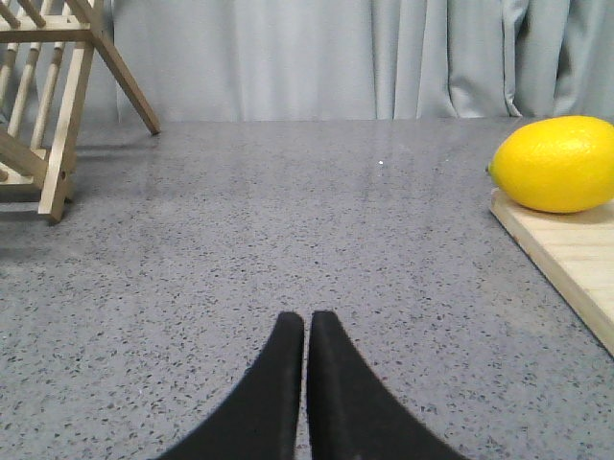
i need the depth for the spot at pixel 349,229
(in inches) About 14.1 in.
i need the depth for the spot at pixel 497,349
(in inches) About 9.2 in.
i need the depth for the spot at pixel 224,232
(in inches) About 14.1 in.
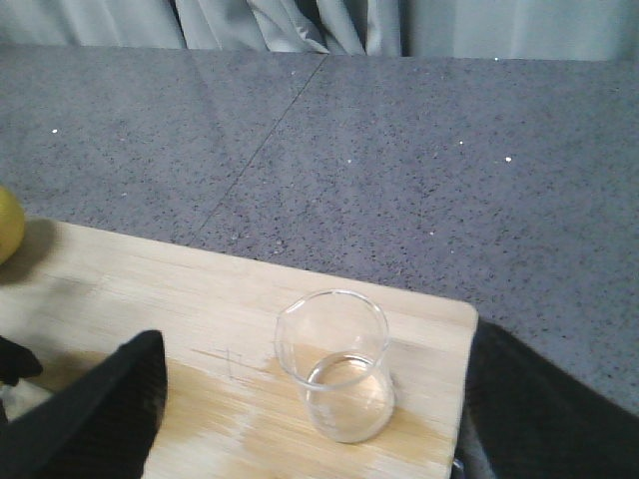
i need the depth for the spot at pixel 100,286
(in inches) About 13.2 in.
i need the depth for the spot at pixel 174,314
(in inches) About 12.2 in.
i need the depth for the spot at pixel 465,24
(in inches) About 20.5 in.
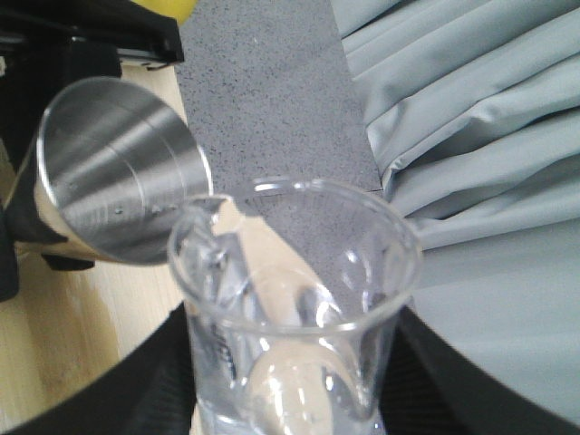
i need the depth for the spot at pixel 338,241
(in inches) About 4.7 in.
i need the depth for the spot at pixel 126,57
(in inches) About 6.8 in.
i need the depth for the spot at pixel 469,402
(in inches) About 2.7 in.
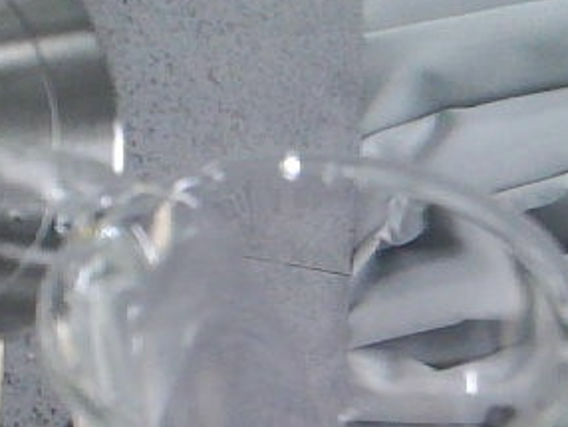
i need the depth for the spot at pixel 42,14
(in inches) About 4.7 in.
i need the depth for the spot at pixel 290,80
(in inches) About 20.0 in.
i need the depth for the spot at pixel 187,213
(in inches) About 4.8 in.
